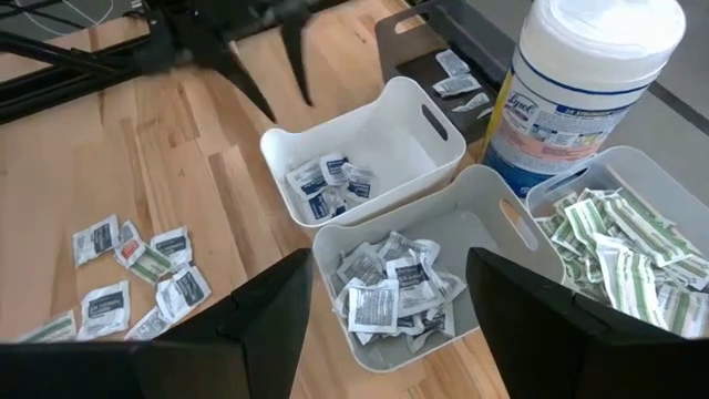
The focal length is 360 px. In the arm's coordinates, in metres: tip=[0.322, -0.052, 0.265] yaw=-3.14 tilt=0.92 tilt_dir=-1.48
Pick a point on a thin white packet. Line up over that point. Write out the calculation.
Thin white packet: at (106, 300)
Going straight down, the gripper lands at: (405, 369)
Error right in the image ≈ -0.325 m
Error up in the image ≈ 0.069 m
Image right, in the arm's axes = (cos(yaw), sin(yaw)) = (cos(-3.14), sin(-3.14)) = (-1.000, -0.002)
Image up, in the arm's axes = (-sin(yaw), cos(yaw)) = (0.002, -1.000)
Move = error right × image right + error up × image up = -0.325 × (-1.000, -0.002) + 0.069 × (0.002, -1.000) = (0.325, -0.068) m
Goal = tip + move = (0.322, -0.052) + (0.325, -0.068) = (0.647, -0.120) m
Length of the move = √(0.325² + (-0.068)²) = 0.332 m
Already lined up (within 0.02 m)? 0.332 ≥ 0.02, so no
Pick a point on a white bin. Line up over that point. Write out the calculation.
White bin: at (397, 137)
Going straight down, the gripper lands at: (405, 369)
Error right in the image ≈ 0.006 m (measured parallel to the ground, though from here the point appears left of the landing spot)
Error up in the image ≈ 0.279 m
Image right, in the arm's axes = (cos(yaw), sin(yaw)) = (cos(-3.14), sin(-3.14)) = (-1.000, -0.002)
Image up, in the arm's axes = (-sin(yaw), cos(yaw)) = (0.002, -1.000)
Move = error right × image right + error up × image up = 0.006 × (-1.000, -0.002) + 0.279 × (0.002, -1.000) = (-0.005, -0.279) m
Goal = tip + move = (0.322, -0.052) + (-0.005, -0.279) = (0.317, -0.331) m
Length of the move = √((-0.005)² + (-0.279)²) = 0.279 m
Already lined up (within 0.02 m)? 0.279 ≥ 0.02, so no
